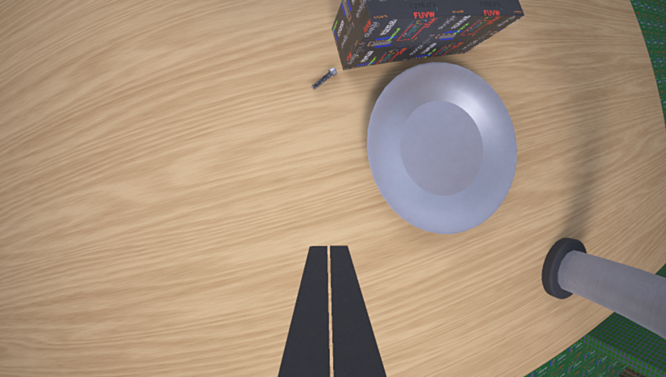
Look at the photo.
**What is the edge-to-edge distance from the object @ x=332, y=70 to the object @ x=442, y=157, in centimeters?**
5.1 cm

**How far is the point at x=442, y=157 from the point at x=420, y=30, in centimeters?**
15.0 cm

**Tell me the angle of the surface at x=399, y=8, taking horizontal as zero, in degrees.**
0°

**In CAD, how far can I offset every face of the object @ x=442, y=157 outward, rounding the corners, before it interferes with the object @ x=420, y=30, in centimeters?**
1.2 cm

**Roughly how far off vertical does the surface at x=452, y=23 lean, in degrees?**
0°

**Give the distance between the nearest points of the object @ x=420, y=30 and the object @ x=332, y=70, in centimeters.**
0.9 cm

